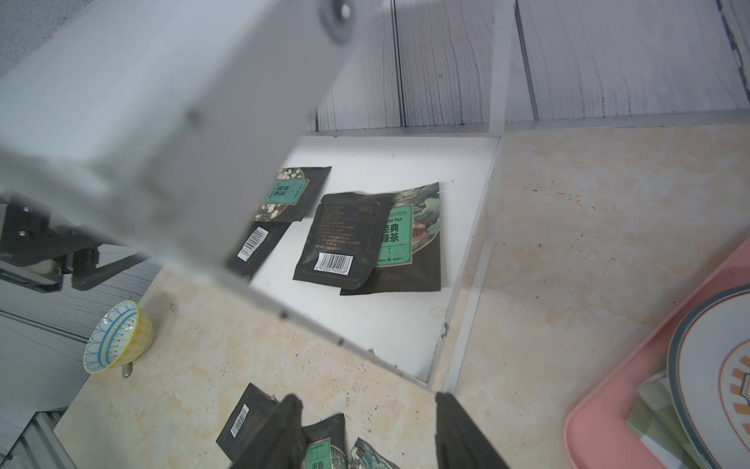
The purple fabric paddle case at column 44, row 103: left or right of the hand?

No purple fabric paddle case in view.

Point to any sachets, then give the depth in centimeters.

column 345, row 239, 23cm

